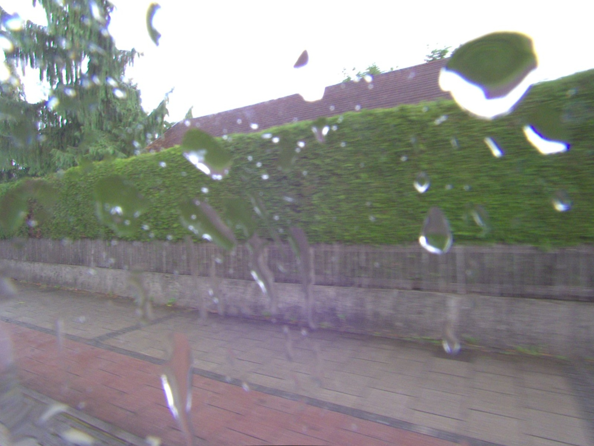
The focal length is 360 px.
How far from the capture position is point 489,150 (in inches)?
153

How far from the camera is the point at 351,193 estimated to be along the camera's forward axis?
4573mm

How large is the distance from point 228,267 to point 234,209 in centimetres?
87

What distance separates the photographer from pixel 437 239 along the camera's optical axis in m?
4.11

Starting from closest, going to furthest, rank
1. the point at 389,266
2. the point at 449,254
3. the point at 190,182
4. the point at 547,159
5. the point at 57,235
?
the point at 547,159 → the point at 449,254 → the point at 389,266 → the point at 190,182 → the point at 57,235

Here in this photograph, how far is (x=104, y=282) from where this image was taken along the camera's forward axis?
7169mm

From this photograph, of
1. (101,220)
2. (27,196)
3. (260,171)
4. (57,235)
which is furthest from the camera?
(27,196)

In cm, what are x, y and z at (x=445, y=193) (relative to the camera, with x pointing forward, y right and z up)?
(405, 162, 31)

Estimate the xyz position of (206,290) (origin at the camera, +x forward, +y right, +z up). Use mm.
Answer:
(5705, -1430, -1022)

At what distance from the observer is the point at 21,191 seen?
30.0 feet

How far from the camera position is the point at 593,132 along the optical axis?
3.50 m

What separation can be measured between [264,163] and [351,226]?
5.04 feet

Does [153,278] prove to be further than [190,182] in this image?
Yes

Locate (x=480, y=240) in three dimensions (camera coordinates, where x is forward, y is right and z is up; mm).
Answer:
(3955, 1957, -177)

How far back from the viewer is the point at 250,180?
5.26 meters

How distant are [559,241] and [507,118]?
1.29 metres

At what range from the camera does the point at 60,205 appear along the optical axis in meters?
8.14

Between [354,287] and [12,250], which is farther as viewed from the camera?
[12,250]

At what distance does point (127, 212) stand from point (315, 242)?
12.9 ft

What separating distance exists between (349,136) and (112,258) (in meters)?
5.29

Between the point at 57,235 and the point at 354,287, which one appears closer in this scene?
the point at 354,287

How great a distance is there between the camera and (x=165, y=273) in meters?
6.23

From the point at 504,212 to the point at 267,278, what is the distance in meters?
3.03
